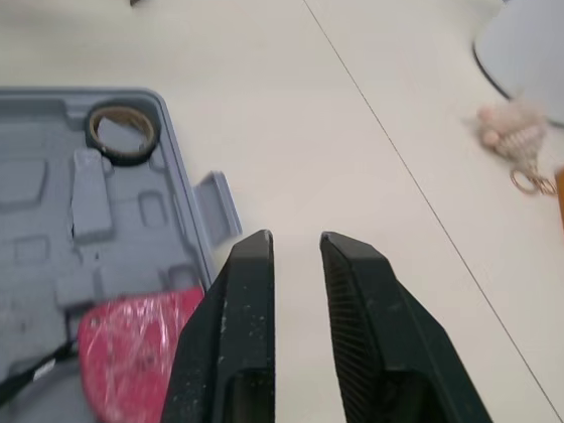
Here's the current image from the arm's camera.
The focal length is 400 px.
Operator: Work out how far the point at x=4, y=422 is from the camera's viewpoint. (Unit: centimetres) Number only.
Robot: 15.3
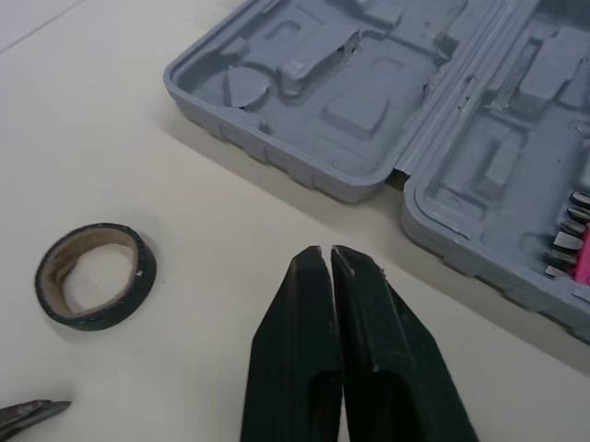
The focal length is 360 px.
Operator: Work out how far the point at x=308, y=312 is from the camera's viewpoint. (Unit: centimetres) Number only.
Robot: 6.7
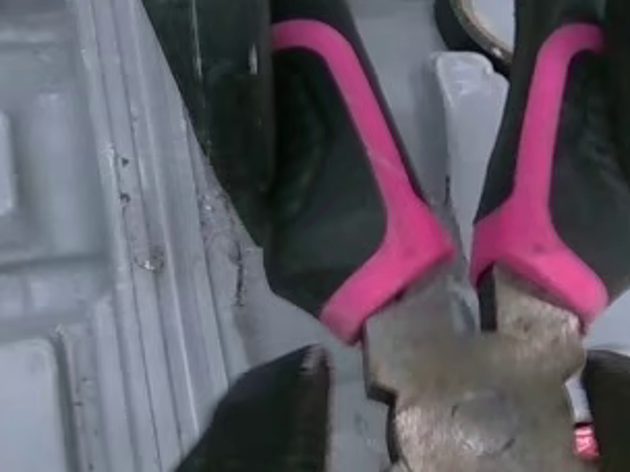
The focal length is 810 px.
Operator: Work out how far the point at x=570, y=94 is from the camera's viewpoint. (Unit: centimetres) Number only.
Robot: 9.7
